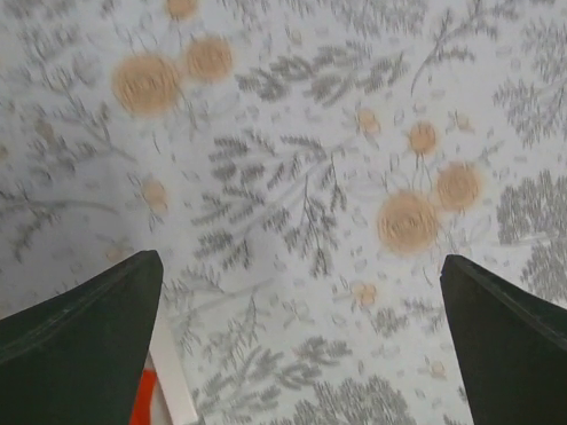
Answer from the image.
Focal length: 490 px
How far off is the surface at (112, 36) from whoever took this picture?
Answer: 30.0 centimetres.
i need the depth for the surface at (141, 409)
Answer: 24.8 centimetres.
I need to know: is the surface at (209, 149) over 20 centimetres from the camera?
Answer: Yes.
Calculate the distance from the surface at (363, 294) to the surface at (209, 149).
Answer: 13.0 centimetres.
